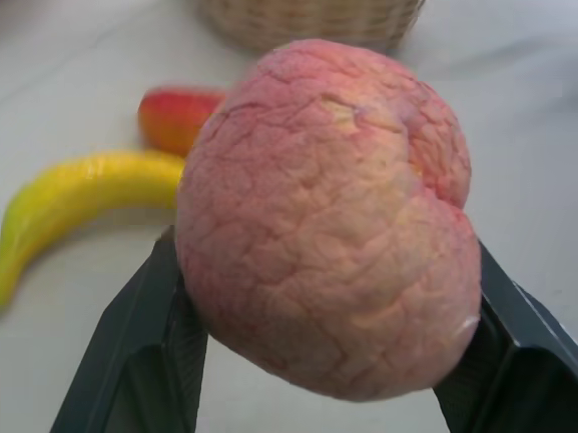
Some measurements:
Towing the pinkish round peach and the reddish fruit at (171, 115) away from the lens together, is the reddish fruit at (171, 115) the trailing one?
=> no
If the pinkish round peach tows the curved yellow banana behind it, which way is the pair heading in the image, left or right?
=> right
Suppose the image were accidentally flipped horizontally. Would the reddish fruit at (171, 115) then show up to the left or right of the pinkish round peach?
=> right
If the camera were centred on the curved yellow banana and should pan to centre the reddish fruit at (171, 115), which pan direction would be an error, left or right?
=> left
